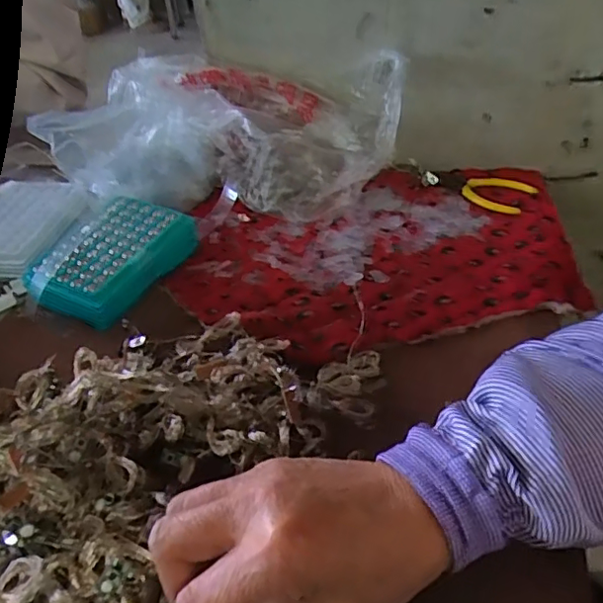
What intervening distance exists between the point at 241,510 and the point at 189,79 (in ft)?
1.53

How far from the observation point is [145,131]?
590mm

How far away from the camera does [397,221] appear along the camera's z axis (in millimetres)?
544

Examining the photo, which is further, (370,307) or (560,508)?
(370,307)

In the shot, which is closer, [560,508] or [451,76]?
[560,508]

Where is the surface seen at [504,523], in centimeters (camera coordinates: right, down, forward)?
(9.3, 10.2, 26.1)

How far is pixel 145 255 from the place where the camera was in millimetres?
502

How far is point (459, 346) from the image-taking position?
16.75 inches

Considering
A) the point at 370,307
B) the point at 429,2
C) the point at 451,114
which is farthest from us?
the point at 451,114

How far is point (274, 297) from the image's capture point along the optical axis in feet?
1.59

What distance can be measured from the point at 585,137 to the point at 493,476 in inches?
16.89

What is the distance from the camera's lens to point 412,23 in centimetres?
53.4

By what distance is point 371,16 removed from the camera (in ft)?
1.76

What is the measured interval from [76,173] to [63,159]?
0.059ft

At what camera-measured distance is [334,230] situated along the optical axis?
544 mm

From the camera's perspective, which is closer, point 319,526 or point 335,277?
point 319,526

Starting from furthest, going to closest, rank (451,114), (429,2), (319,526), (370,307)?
(451,114) → (429,2) → (370,307) → (319,526)

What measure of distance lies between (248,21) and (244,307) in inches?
11.62

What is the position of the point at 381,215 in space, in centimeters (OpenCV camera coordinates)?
(7.8, -8.3, 55.6)

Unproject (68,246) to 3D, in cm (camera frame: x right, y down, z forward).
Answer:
(-21.3, -5.0, 52.2)

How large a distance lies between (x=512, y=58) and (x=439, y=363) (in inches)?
11.94

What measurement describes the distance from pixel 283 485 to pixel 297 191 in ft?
1.22

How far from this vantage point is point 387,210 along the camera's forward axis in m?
0.56
